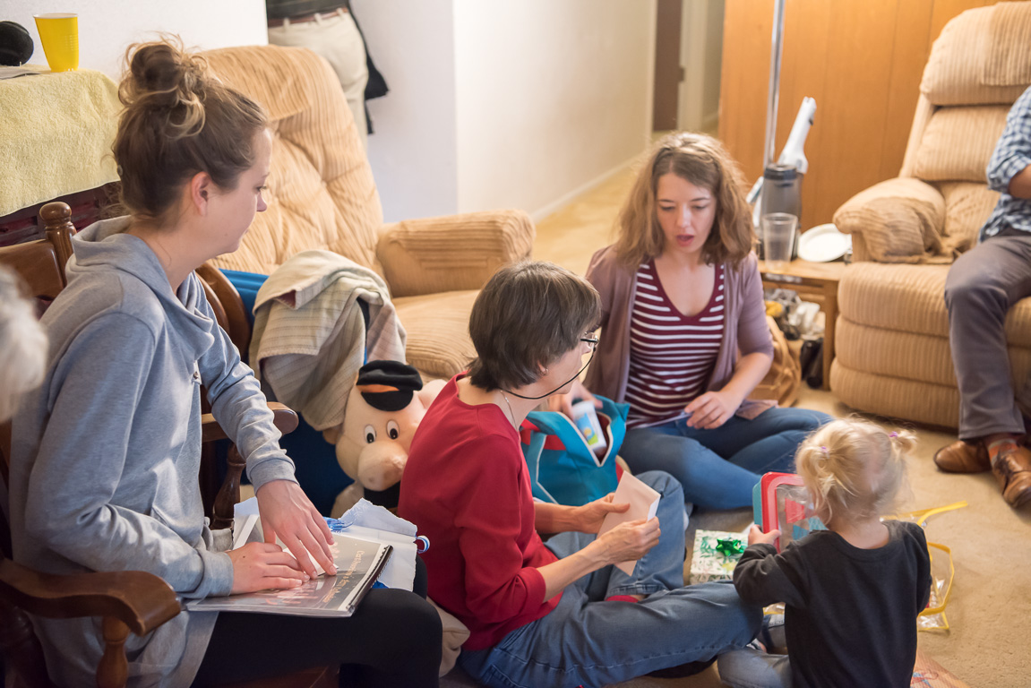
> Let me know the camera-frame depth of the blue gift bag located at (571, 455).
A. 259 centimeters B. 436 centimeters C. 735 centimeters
A
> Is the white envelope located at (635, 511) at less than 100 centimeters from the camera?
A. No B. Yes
A
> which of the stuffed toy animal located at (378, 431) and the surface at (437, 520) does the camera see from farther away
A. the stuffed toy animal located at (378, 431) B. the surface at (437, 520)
A
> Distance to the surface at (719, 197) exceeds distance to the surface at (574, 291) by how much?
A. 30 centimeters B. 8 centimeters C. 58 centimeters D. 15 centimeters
C
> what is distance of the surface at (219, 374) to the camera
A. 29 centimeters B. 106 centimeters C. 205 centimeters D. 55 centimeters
C
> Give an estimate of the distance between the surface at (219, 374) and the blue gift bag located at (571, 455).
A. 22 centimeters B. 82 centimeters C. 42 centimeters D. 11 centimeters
B
